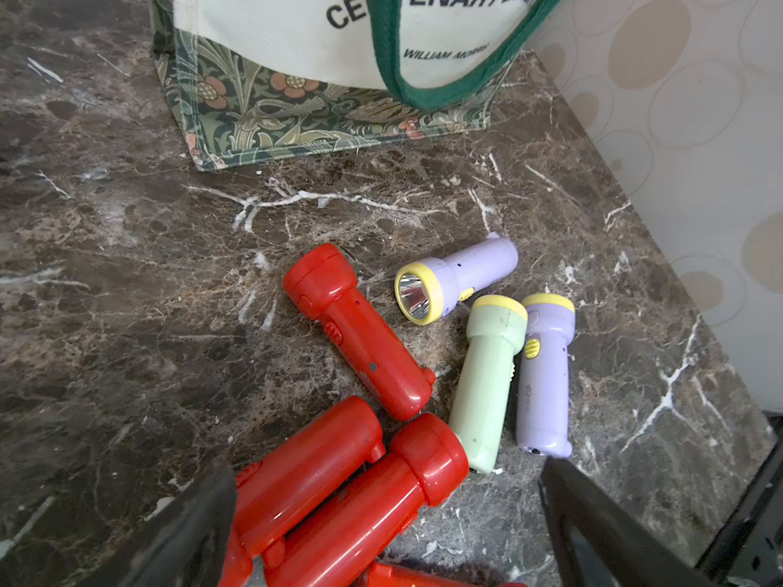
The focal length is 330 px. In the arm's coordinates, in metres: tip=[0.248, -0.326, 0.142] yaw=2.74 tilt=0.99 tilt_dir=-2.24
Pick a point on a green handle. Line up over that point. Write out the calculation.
Green handle: at (429, 99)
Spot straight below the gripper: (318, 476)
Gap right in the image: about 0.041 m
Gap up in the image: about 0.215 m
Image right, in the arm's axes = (cos(yaw), sin(yaw)) = (cos(2.74), sin(2.74)) = (-0.920, 0.391)
Image up, in the arm's axes = (-sin(yaw), cos(yaw)) = (-0.391, -0.920)
Move = gap right * image right + gap up * image up = 0.041 * (-0.920, 0.391) + 0.215 * (-0.391, -0.920) = (-0.122, -0.182) m
New position = tip + move = (0.248, -0.326) + (-0.122, -0.182) = (0.126, -0.508) m
Length of the move = sqrt((-0.122)^2 + (-0.182)^2) = 0.219 m
Lined up already (within 0.02 m)? 0.219 >= 0.02, so no
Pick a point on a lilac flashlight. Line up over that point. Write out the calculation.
Lilac flashlight: at (540, 414)
Spot straight below the gripper: (318, 476)
Gap right in the image: about 0.164 m
Gap up in the image: about 0.038 m
Image right, in the arm's axes = (cos(yaw), sin(yaw)) = (cos(2.74), sin(2.74)) = (-0.920, 0.391)
Image up, in the arm's axes = (-sin(yaw), cos(yaw)) = (-0.391, -0.920)
Move = gap right * image right + gap up * image up = 0.164 * (-0.920, 0.391) + 0.038 * (-0.391, -0.920) = (-0.166, 0.029) m
New position = tip + move = (0.248, -0.326) + (-0.166, 0.029) = (0.082, -0.297) m
Length of the move = sqrt((-0.166)^2 + 0.029^2) = 0.169 m
Lined up already (within 0.02 m)? 0.169 >= 0.02, so no
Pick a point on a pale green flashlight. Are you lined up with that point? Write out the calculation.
Pale green flashlight: at (497, 314)
Spot straight below the gripper: (318, 476)
Gap right in the image: about 0.127 m
Gap up in the image: about 0.104 m
Image right, in the arm's axes = (cos(yaw), sin(yaw)) = (cos(2.74), sin(2.74)) = (-0.920, 0.391)
Image up, in the arm's axes = (-sin(yaw), cos(yaw)) = (-0.391, -0.920)
Move = gap right * image right + gap up * image up = 0.127 * (-0.920, 0.391) + 0.104 * (-0.391, -0.920) = (-0.158, -0.046) m
New position = tip + move = (0.248, -0.326) + (-0.158, -0.046) = (0.090, -0.372) m
Length of the move = sqrt((-0.158)^2 + (-0.046)^2) = 0.165 m
Lined up (within 0.02 m)? 0.165 >= 0.02, so no
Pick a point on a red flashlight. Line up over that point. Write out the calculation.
Red flashlight: at (321, 280)
Spot straight below the gripper: (318, 476)
Gap right in the image: about -0.010 m
Gap up in the image: about 0.105 m
Image right, in the arm's axes = (cos(yaw), sin(yaw)) = (cos(2.74), sin(2.74)) = (-0.920, 0.391)
Image up, in the arm's axes = (-sin(yaw), cos(yaw)) = (-0.391, -0.920)
Move = gap right * image right + gap up * image up = -0.010 * (-0.920, 0.391) + 0.105 * (-0.391, -0.920) = (-0.032, -0.101) m
New position = tip + move = (0.248, -0.326) + (-0.032, -0.101) = (0.216, -0.427) m
Length of the move = sqrt((-0.032)^2 + (-0.101)^2) = 0.106 m
Lined up already (within 0.02 m)? 0.106 >= 0.02, so no
